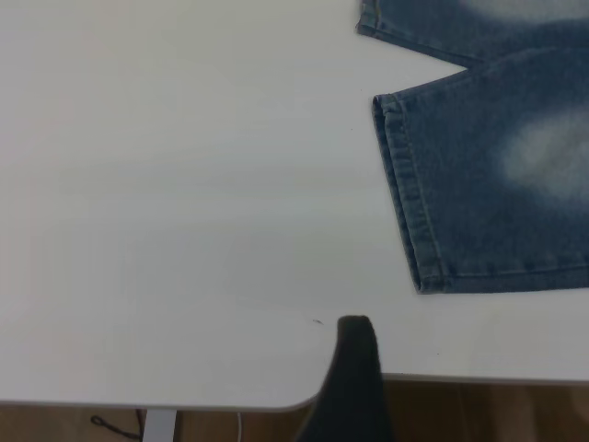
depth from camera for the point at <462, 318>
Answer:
~378 mm
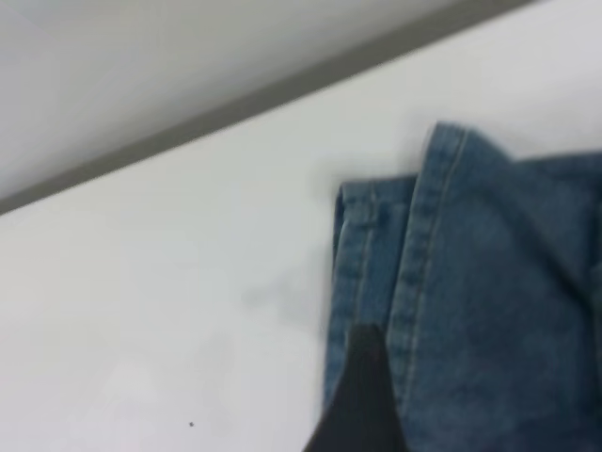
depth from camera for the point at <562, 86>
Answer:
~350 mm
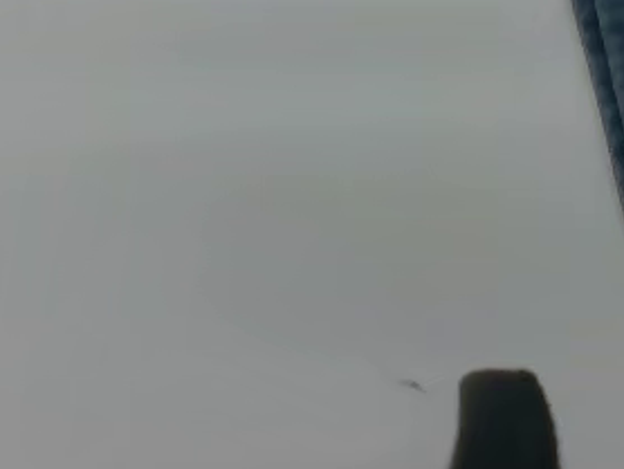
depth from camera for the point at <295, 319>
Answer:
~388 mm
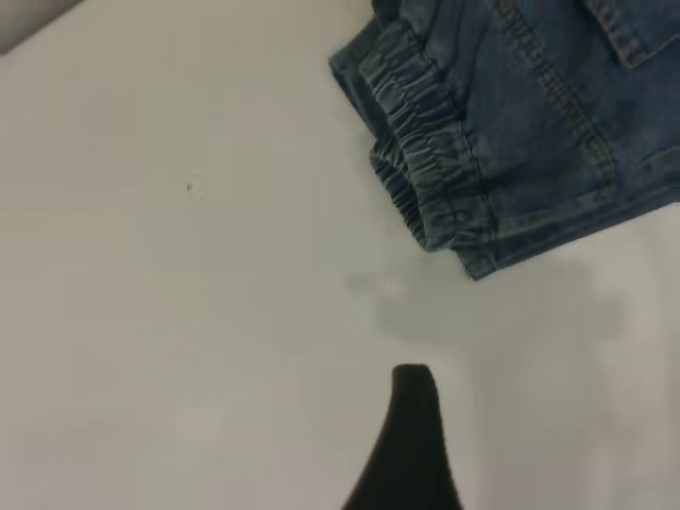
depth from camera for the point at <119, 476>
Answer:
~422 mm
